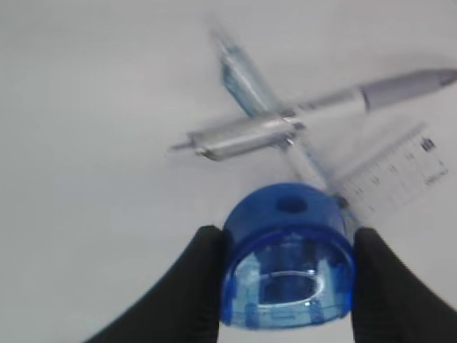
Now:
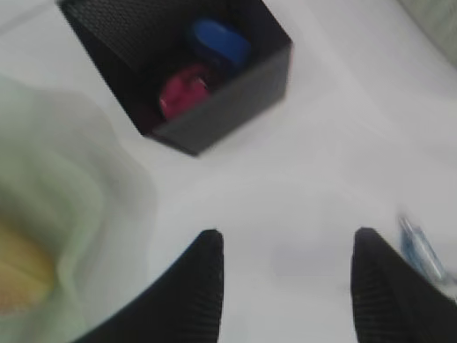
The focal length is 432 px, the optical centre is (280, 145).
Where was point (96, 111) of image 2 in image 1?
out of view
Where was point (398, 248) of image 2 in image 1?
[216, 75]
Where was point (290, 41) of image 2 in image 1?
out of view
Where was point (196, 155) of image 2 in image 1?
out of view
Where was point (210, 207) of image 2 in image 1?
out of view
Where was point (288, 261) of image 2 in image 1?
[76, 107]
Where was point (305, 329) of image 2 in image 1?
[111, 184]
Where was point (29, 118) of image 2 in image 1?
out of view
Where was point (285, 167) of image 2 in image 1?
out of view
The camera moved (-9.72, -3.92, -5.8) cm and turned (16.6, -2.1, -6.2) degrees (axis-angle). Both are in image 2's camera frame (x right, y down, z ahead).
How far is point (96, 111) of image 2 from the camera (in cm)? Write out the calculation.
Same point in image 1: out of view, so can't triangulate
Estimated depth ~ 28.2 cm
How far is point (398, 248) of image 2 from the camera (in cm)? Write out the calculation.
Same point in image 1: (216, 75)
Lens distortion: small
With the camera's turn undone = (216, 75) rotated by (-16.6, 2.1, 6.2) degrees = (234, 195)
Disparity in x = 234 - 398 = -164 px
Pixels from centre = 234 - 280 = -46 px
Depth = (focal length * move right - pixels from centre * move ahead) / disparity = (432 * (-9.72) - (-46) * (-5.8)) / (-164) = (-4199.04 - 266.8) / (-164) = -4465.84 / (-164) = 27.2 cm
